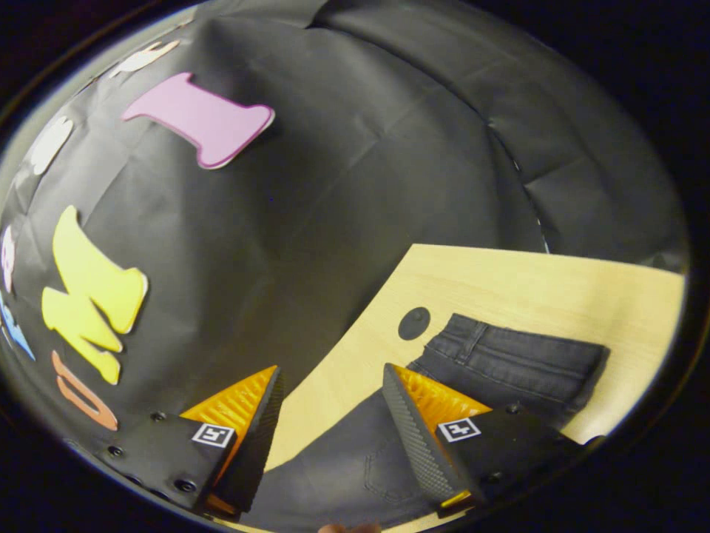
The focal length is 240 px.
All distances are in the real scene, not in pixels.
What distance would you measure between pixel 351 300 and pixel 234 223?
0.252 meters

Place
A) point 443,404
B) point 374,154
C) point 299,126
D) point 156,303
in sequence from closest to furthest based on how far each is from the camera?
point 443,404
point 156,303
point 299,126
point 374,154

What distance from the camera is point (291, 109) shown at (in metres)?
0.332

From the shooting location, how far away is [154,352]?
0.285m

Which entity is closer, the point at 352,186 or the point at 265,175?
the point at 265,175

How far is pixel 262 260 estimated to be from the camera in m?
0.345

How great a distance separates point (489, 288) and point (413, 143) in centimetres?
34.2

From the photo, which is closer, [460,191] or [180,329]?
[180,329]

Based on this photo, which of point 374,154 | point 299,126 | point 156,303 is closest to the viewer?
point 156,303

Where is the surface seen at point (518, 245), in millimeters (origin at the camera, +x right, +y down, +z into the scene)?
(431, -64, 514)

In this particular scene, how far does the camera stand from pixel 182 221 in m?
0.286

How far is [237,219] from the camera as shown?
320 millimetres

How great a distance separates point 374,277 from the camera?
17.44 inches

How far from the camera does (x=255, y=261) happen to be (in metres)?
0.340

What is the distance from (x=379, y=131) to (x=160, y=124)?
42.3 cm

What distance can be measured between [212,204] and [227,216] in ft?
0.109

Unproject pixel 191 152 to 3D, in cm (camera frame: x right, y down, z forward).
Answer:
(-25.6, -21.5, 27.4)

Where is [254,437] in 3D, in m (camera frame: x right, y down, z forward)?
(-0.036, 0.075, 0.063)

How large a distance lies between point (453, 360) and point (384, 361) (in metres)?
0.135

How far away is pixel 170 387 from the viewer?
0.299 metres

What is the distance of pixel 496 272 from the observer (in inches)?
10.24

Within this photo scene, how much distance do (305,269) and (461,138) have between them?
455 millimetres

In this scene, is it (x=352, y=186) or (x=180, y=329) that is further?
(x=352, y=186)
